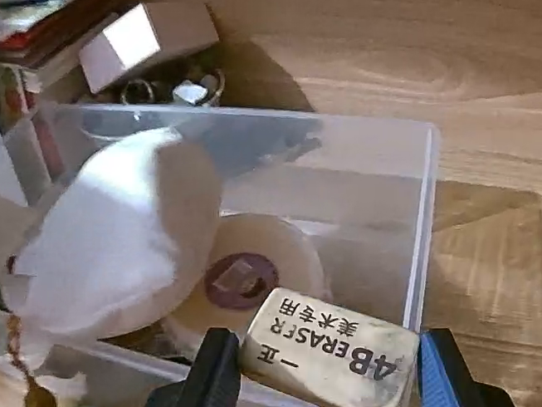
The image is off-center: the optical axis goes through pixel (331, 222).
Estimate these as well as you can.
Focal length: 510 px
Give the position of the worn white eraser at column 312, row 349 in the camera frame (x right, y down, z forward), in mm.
[-3, 30, 115]
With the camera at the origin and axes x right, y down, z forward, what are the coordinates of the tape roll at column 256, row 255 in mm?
[-27, 15, 200]
